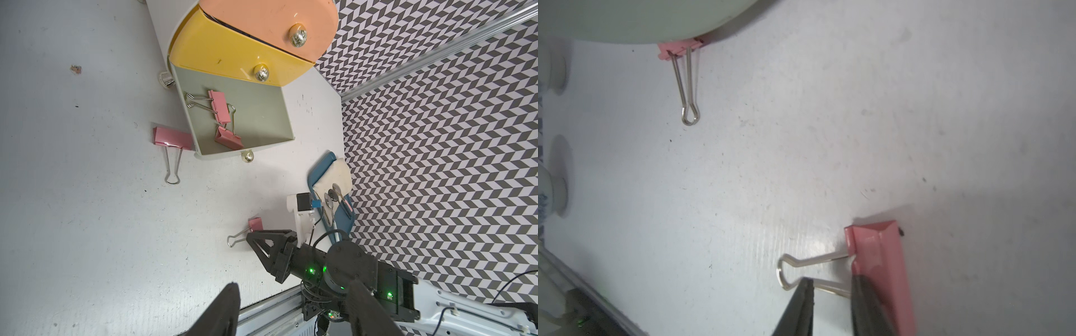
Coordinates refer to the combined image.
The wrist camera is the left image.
How far forward of the tool tip is the tilted pink clip at (228, 137), along the tool axis? Use mm. No need to be exact. Tell me briefly.
Answer: 282 millimeters from the fingertips.
How far forward of the tool tip is the corner clip at (173, 139), along the tool axis? Use mm. No need to be exact. Tell me briefly.
Answer: 231 millimeters from the fingertips.
How far forward of the tool tip is the flat pink clip at (220, 106), along the tool axis? Use mm. No need to be exact. Tell me briefly.
Answer: 305 millimeters from the fingertips.
What left-right shift would put the TCP in line with the tilted pink clip at (228, 137)? Use mm. No need to be exact. Reply in plain English.
Answer: Roughly 103 millimeters to the left for the tilted pink clip at (228, 137).
